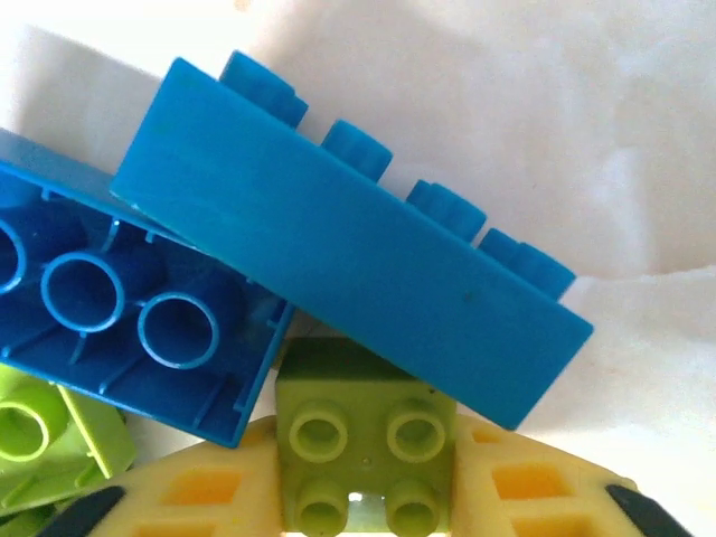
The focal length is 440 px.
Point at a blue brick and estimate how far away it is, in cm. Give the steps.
Position in the image: (294, 213)
Edges: (147, 111), (568, 360)
Span in pixels = √((568 - 147)² + (360 - 111)²) = 489 px
True span ≈ 6.2 cm
Depth = focal length × true span / span in pixels = 440 × 6.2 / 489 = 5.6 cm
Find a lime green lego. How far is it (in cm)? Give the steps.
Position in the image: (366, 431)
Edges: (278, 437), (454, 437)
Span in pixels = 454 - 278 = 176 px
True span ≈ 3.1 cm
Depth = focal length × true span / span in pixels = 440 × 3.1 / 176 = 7.8 cm
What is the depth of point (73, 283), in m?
0.073
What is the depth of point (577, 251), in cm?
8.7
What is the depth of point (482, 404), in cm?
6.1
